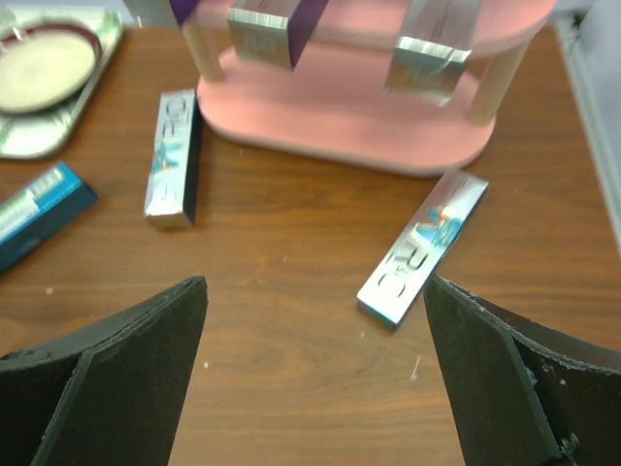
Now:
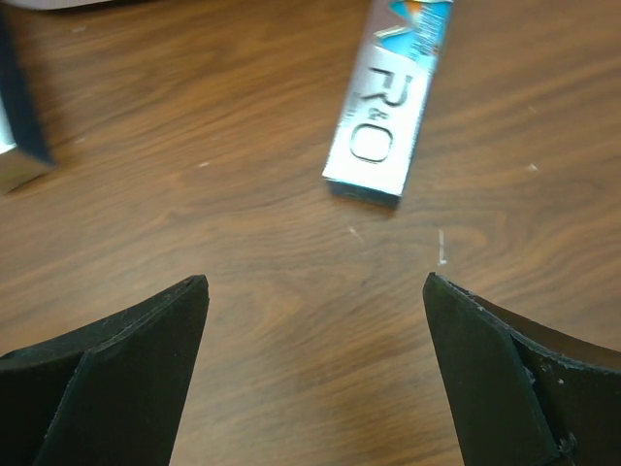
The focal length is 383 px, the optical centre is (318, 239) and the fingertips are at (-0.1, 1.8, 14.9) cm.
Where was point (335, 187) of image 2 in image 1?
[360, 303]
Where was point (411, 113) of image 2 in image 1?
[421, 276]
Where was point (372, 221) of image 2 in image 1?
[376, 334]
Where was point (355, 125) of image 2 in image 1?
[386, 271]
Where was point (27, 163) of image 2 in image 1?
[182, 218]
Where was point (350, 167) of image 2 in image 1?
[373, 294]
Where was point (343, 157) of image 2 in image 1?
[371, 287]
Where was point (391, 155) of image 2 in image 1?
[400, 297]
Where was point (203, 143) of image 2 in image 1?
[289, 245]
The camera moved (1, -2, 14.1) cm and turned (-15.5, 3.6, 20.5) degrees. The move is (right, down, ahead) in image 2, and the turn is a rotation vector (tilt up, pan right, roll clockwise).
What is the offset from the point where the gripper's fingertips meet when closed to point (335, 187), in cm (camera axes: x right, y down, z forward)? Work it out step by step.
Match in image 1: (360, 303)
Lens distortion: small
Corrected for the turn = (360, 303) rotated by (15.5, -3.6, -20.5) degrees = (337, 186)
Shift in x = 337 - 335 = 2 px, too small to triangulate
Estimated depth ≈ 24.8 cm
Right of the camera = (x - centre x) × depth / focal length = (335 - 318) × 24.8 / 383 = 1.1 cm
Down from the camera = (y - centre y) × depth / focal length = (187 - 239) × 24.8 / 383 = -3.4 cm
From the fingertips = (right, down, depth) - fingertips = (1.1, -3.4, 24.8) - (-0.1, 1.8, 14.9) = (1.2, -5.2, 9.9) cm
Would the fingertips close on that exact spot? no
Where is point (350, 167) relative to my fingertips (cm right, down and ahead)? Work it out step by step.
Match in image 1: (373, 294)
Lens distortion: small
Corrected for the turn = (373, 294) rotated by (15.5, -3.6, -20.5) degrees = (346, 173)
Shift in y = 173 - 167 = 6 px, too small to triangulate
Estimated depth ≈ 23.0 cm
Right of the camera = (x - centre x) × depth / focal length = (350 - 318) × 23.0 / 383 = 1.9 cm
Down from the camera = (y - centre y) × depth / focal length = (167 - 239) × 23.0 / 383 = -4.3 cm
From the fingertips = (right, down, depth) - fingertips = (1.9, -4.3, 23.0) - (-0.1, 1.8, 14.9) = (2.0, -6.1, 8.1) cm
Would the fingertips close on that exact spot? no
